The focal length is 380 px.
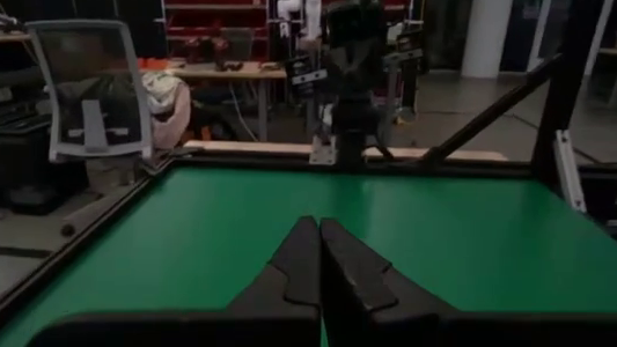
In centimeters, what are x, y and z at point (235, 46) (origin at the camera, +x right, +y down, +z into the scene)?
(-66.1, -114.3, 334.6)

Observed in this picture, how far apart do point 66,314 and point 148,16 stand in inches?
172.56

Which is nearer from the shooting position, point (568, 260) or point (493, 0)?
point (568, 260)

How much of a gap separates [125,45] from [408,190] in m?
1.867

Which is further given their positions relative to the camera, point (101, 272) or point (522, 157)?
point (522, 157)

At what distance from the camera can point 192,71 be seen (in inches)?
117.33

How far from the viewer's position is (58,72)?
201.6cm

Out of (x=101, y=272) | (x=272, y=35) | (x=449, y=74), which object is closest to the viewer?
(x=101, y=272)

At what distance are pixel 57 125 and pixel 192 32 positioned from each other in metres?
1.923

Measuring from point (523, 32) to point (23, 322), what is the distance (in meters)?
6.115

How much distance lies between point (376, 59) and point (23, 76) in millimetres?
3901

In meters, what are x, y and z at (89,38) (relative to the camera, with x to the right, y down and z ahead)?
(-1.186, -0.731, 1.964)

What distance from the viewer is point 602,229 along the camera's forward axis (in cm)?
59.6

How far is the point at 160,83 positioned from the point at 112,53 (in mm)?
296

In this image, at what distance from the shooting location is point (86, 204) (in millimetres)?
2615

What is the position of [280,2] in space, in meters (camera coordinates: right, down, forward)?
(-0.211, -1.280, 2.789)

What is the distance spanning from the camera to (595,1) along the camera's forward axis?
0.634 metres

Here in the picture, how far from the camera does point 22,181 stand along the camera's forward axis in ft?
7.938

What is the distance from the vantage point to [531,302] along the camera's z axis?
17.41 inches

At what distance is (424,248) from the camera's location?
54.0 cm

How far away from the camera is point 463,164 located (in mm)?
814

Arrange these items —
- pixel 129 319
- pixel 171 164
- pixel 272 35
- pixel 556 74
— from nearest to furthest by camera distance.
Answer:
pixel 129 319, pixel 556 74, pixel 171 164, pixel 272 35
